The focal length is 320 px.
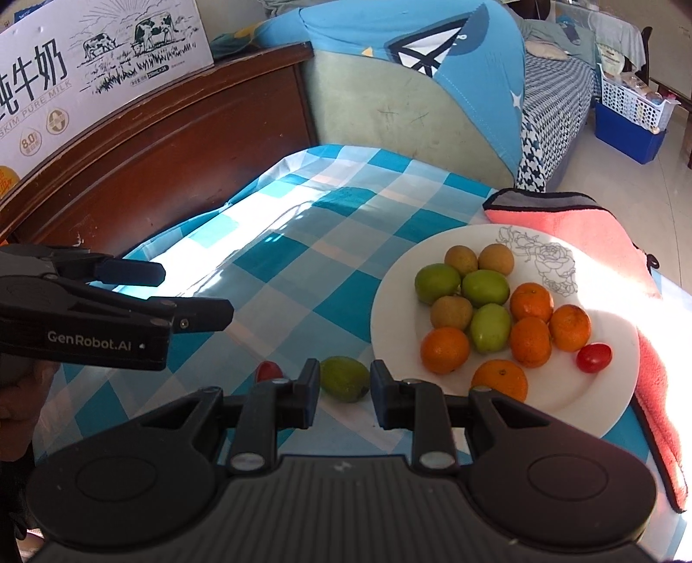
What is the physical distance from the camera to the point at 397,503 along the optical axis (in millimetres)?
45

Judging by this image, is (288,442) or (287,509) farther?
(288,442)

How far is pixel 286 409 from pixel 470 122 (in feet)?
1.174

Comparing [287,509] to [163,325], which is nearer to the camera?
[287,509]

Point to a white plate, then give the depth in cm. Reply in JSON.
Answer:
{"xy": [389, 303], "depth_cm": 22.9}

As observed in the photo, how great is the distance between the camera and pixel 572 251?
225mm

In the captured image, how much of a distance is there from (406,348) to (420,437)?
141mm

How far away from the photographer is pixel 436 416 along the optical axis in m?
0.074

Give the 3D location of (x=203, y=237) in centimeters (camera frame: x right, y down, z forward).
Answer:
(-16.7, -6.4, 36.2)

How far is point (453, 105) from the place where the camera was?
1.018 ft

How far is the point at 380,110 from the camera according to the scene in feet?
1.263

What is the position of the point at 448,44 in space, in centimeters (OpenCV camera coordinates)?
(11.6, -26.5, 25.8)

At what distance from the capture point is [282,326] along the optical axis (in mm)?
247

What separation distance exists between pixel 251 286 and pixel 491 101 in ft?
1.038

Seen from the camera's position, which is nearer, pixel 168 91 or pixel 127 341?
pixel 127 341

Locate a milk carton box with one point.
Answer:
(87, 65)

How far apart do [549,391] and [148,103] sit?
0.440 m

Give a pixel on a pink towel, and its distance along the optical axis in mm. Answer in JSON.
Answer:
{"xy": [606, 234], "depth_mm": 216}

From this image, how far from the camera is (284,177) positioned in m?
0.440

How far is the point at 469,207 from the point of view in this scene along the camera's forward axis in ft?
1.061
